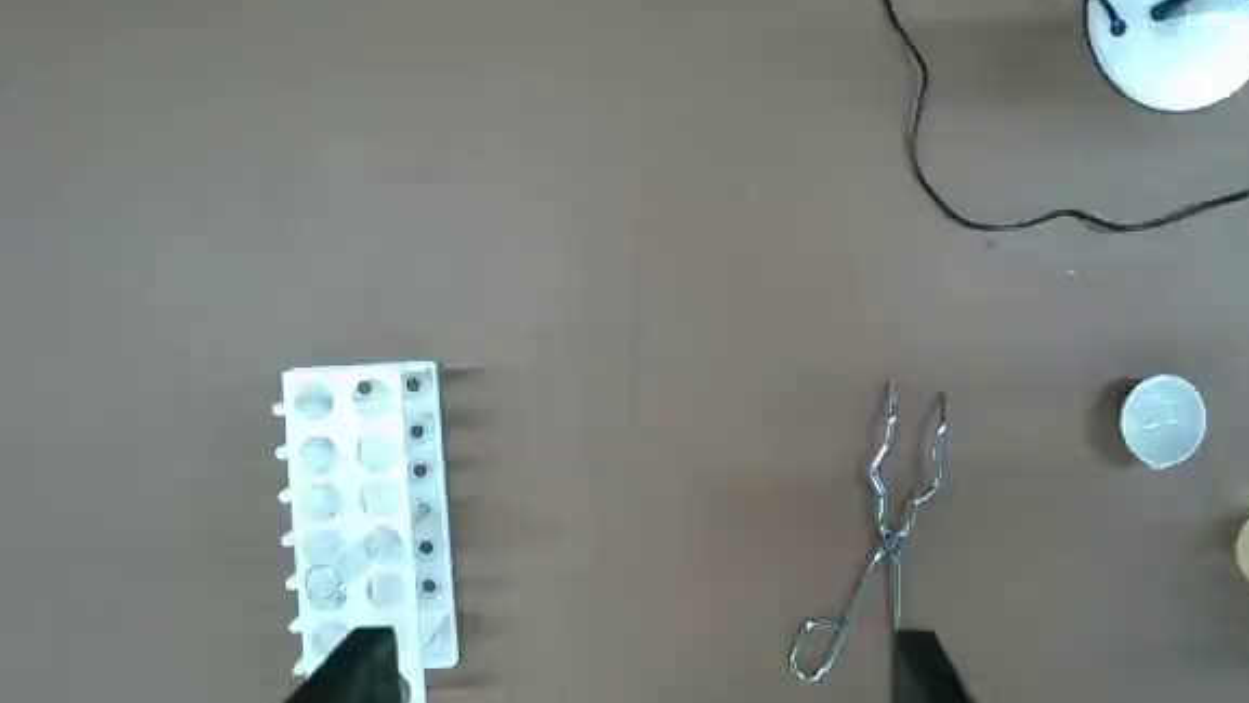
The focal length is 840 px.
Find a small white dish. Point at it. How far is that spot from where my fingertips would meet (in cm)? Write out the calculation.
Where the fingertips would meet: pixel (652, 641), depth ≈ 15.6 cm
Small white dish: pixel (1161, 412), depth ≈ 61.2 cm
Ahead = object depth - fingertip depth = 61.2 - 15.6 = 45.6 cm
Right of the fingertips ≈ 34.9 cm
Down from the fingertips ≈ -1.9 cm
Total distance = √(ahead² + right² + down²) = √(45.6² + 34.9² + (-1.9)²) = 57.5 cm
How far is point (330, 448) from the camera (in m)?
0.501
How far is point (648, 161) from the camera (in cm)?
59.7
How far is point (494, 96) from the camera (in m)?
0.587
